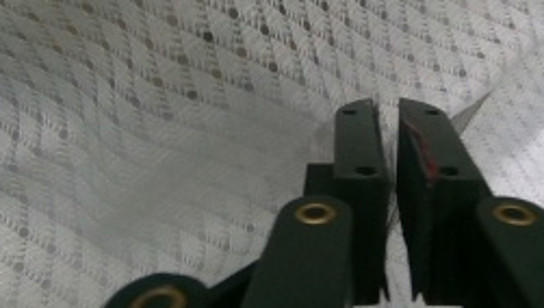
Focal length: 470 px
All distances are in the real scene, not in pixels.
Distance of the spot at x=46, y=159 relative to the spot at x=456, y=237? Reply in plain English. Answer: Best guess: 0.124 m.
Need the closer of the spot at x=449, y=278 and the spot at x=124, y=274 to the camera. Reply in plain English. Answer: Going with the spot at x=449, y=278.
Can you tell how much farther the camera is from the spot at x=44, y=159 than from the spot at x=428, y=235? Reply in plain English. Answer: My estimate is 0.073 m.
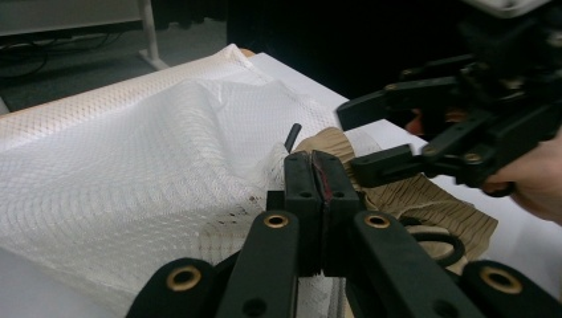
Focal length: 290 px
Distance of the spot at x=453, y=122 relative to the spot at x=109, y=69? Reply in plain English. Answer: Best guess: 1.750 m.
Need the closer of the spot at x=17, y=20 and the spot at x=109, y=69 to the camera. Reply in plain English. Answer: Going with the spot at x=17, y=20.
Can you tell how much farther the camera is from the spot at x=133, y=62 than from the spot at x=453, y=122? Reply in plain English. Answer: My estimate is 1.408 m.
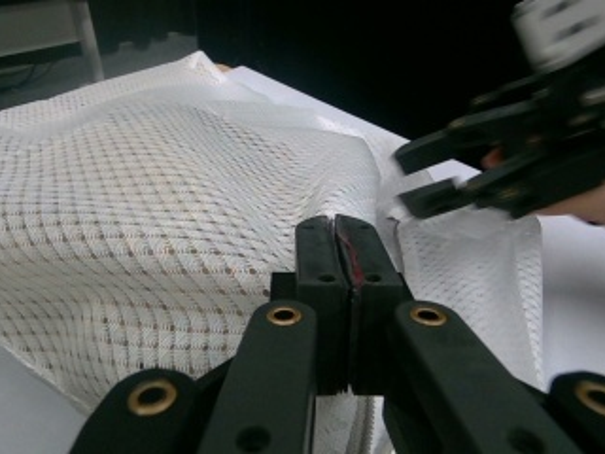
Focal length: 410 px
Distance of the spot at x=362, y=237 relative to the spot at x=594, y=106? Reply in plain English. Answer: Best guess: 0.178 m.
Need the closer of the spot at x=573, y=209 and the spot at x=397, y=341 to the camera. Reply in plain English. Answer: Going with the spot at x=397, y=341.
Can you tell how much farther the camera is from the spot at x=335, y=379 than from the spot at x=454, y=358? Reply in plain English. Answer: My estimate is 0.023 m.
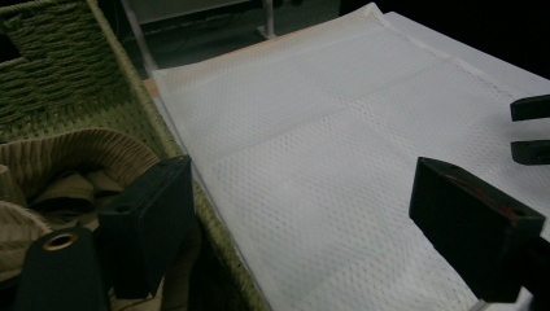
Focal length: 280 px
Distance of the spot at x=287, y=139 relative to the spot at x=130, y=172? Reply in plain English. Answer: Best guess: 0.156 m.
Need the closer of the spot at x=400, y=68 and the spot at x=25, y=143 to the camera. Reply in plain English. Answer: Going with the spot at x=25, y=143.
